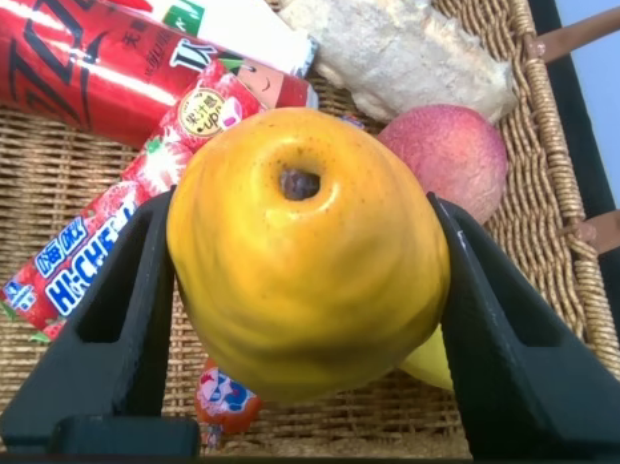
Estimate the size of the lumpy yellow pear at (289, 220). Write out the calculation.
Physical size ≈ 6.3 cm
Endpoints: (241, 124), (369, 380)
Apparent size = √((369 − 241)² + (380 − 124)²) = 286 px
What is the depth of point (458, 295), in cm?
10.0
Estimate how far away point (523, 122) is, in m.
0.240
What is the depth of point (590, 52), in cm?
31.8
